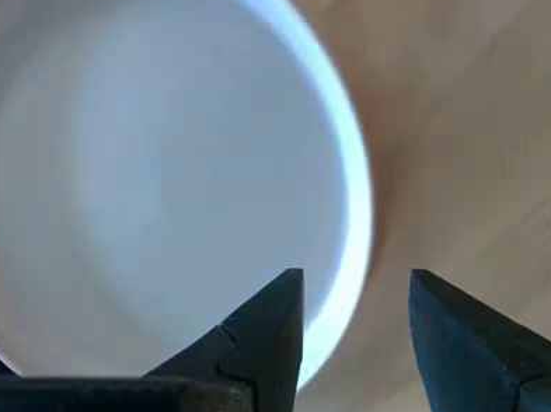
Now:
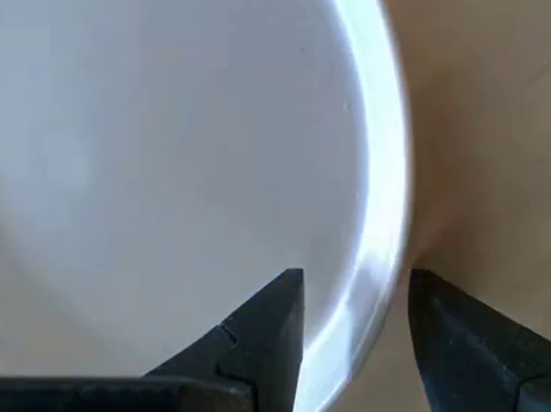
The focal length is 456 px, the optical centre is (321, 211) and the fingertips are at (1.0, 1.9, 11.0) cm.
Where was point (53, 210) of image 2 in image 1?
[133, 238]
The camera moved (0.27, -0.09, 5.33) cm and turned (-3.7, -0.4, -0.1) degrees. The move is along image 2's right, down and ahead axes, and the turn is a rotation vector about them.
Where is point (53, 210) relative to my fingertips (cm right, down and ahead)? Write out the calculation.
Same point in image 1: (133, 238)
Lens distortion: small
With the camera's turn undone = (133, 238) rotated by (3.7, 0.4, 0.1) degrees = (137, 208)
Disparity in x = 137 − 53 = 84 px
Pixels from centre = 137 − 321 = -184 px
Depth = (focal length × move right − pixels from centre × move ahead) ÷ disparity = (456 × 0.27 − (-184) × 5.33) ÷ 84 = (123.12 − (-980.72)) ÷ 84 = 1103.84 ÷ 84 = 13.1 cm
Right of the camera = (x − centre x) × depth ÷ focal length = (53 − 321) × 13.1 ÷ 456 = -7.7 cm
Down from the camera = (y − centre y) × depth ÷ focal length = (210 − 211) × 13.1 ÷ 456 = 0.0 cm
Offset = (right, down, depth) − fingertips = (-7.7, 0.0, 13.1) − (1.0, 1.9, 11.0) = (-8.7, -1.9, 2.1) cm
Is that point where the fingertips would close? no
